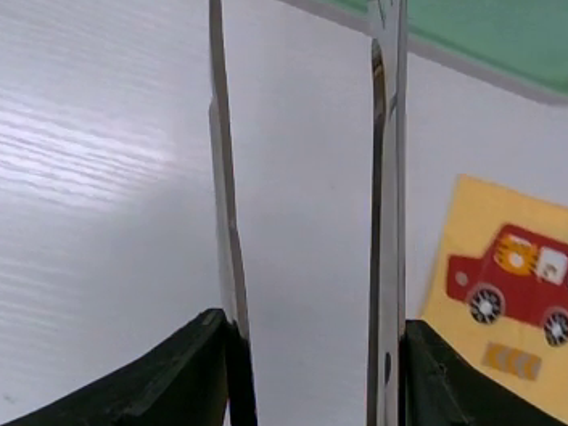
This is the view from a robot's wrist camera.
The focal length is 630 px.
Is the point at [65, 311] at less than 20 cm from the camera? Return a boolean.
False
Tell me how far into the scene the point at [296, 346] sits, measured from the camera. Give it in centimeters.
It's roughly 30.9 cm from the lens.
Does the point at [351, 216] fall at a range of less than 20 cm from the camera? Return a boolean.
False
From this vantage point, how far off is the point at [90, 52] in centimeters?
It's about 29.0 cm away.
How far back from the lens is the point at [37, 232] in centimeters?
It's about 28.6 cm away.
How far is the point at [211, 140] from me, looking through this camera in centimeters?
Depth: 30.1 cm.
